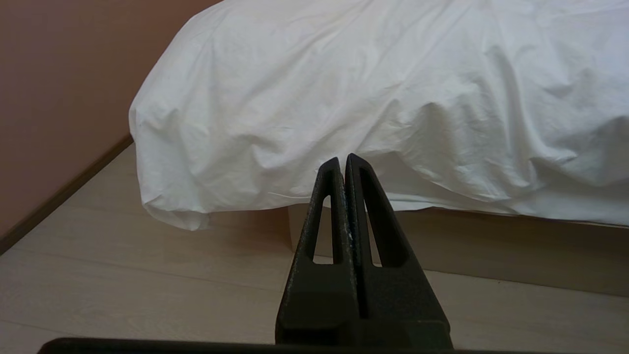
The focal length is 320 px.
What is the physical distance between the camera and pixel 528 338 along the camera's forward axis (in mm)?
747

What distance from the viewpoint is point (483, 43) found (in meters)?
0.471

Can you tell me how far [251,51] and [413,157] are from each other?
0.320 metres

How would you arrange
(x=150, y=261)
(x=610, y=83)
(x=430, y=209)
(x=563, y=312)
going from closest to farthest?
(x=610, y=83)
(x=430, y=209)
(x=563, y=312)
(x=150, y=261)

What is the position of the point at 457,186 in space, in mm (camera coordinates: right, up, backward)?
(239, -10, -538)

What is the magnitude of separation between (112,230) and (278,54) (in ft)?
2.838

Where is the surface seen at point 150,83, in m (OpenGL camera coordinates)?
(-0.283, 0.167, -0.551)

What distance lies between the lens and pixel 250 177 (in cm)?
57.6

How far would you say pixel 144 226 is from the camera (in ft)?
3.429

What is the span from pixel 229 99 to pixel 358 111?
0.217 meters

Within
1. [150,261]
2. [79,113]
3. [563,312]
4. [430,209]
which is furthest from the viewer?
[79,113]

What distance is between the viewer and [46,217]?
1.102 m

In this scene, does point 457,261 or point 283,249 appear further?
point 283,249

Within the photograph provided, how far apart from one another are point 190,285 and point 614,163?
0.928m

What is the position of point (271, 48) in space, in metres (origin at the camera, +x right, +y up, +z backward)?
(-0.072, 0.222, -0.541)

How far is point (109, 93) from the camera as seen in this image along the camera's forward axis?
131.3 centimetres

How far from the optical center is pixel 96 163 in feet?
4.194

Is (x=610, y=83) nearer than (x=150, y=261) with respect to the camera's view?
Yes

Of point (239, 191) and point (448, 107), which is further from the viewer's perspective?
point (239, 191)

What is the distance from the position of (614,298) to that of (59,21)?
184.2 cm

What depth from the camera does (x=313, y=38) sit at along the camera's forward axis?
0.540 m

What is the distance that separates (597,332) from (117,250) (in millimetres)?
1289

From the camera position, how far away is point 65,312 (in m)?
0.828
